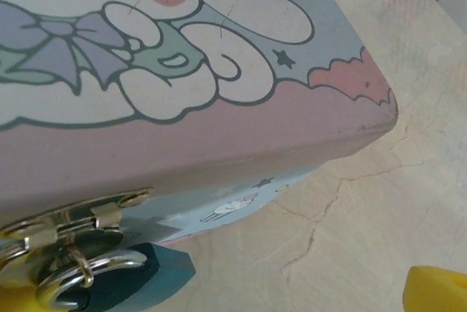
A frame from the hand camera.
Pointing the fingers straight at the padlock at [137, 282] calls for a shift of 1 in to the left and 0 in up.
